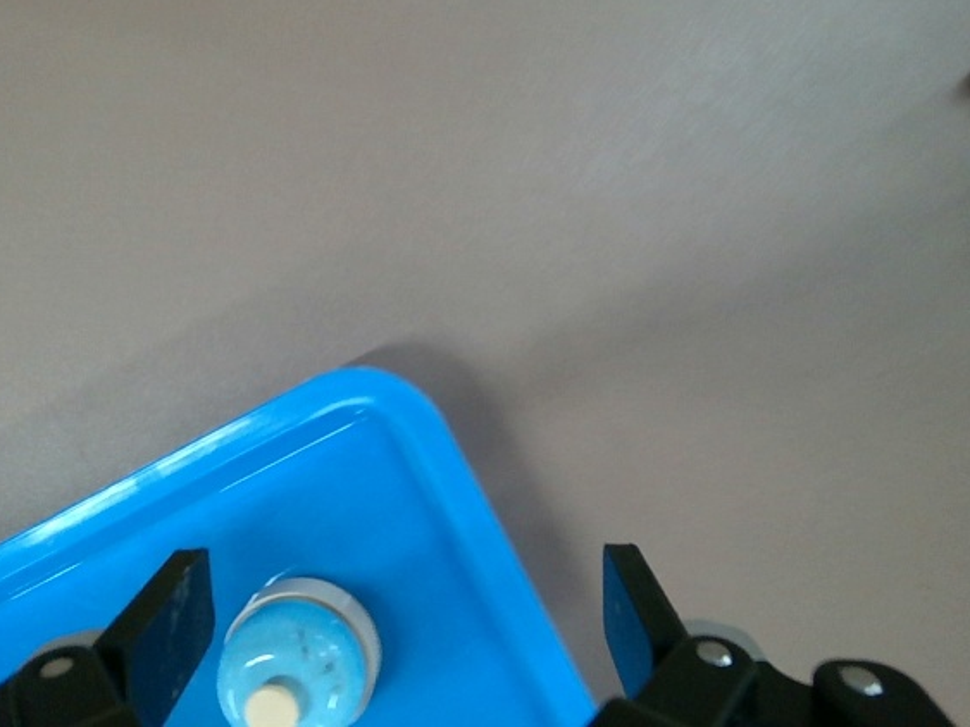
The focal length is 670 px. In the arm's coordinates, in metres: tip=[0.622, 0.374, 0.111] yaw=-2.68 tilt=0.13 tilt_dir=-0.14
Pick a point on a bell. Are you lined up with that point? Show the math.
Bell: at (302, 677)
Going straight down, the gripper lands at: (444, 467)
Gap right in the picture ≈ -0.055 m
Gap up in the picture ≈ -0.081 m
Picture right, in the arm's axes = (cos(yaw), sin(yaw)) = (cos(-2.68), sin(-2.68)) = (-0.895, -0.445)
Picture up, in the arm's axes = (-sin(yaw), cos(yaw)) = (0.445, -0.895)
Move = gap right * picture right + gap up * picture up = -0.055 * (-0.895, -0.445) + (-0.081) * (0.445, -0.895) = (0.013, 0.097) m
New position = tip + move = (0.622, 0.374) + (0.013, 0.097) = (0.635, 0.471) m
Length of the move = sqrt(0.013^2 + 0.097^2) = 0.098 m
Lined up (within 0.02 m)? 0.098 >= 0.02, so no
